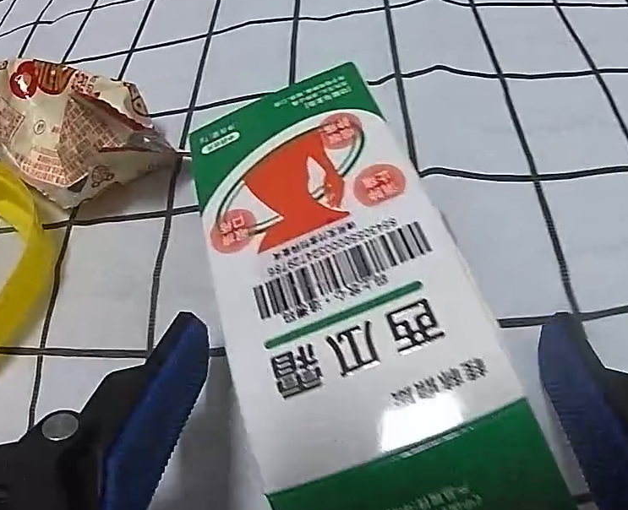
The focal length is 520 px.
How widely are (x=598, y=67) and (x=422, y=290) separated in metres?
0.136

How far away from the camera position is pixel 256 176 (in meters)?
0.123

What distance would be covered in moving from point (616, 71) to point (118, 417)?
195 millimetres

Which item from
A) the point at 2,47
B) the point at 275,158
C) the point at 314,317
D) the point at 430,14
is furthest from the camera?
the point at 2,47

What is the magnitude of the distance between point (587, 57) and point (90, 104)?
178 mm

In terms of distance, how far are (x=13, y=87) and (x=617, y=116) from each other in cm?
23.3

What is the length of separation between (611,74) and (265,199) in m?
0.141

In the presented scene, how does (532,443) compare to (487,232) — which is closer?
(532,443)

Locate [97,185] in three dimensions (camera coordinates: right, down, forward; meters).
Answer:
(-0.070, -0.021, 0.157)

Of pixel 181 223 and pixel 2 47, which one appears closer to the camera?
pixel 181 223

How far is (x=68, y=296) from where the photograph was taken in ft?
0.497

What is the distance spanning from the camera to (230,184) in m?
0.124

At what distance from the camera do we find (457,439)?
8.2cm

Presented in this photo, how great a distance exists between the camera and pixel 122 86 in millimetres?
156

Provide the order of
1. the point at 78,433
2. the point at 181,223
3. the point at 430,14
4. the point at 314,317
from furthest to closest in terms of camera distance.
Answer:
the point at 430,14 > the point at 181,223 > the point at 314,317 > the point at 78,433

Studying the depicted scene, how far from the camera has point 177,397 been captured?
0.328ft

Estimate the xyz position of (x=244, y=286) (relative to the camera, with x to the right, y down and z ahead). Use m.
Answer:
(-0.015, 0.007, 0.109)

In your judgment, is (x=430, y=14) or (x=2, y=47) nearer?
(x=430, y=14)

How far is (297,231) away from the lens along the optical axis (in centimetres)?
11.1

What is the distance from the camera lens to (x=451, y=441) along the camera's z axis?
0.082 metres

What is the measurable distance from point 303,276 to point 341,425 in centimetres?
3.1

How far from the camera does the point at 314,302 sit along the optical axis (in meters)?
0.101

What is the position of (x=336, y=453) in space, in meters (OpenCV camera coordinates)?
(0.003, 0.035, 0.086)
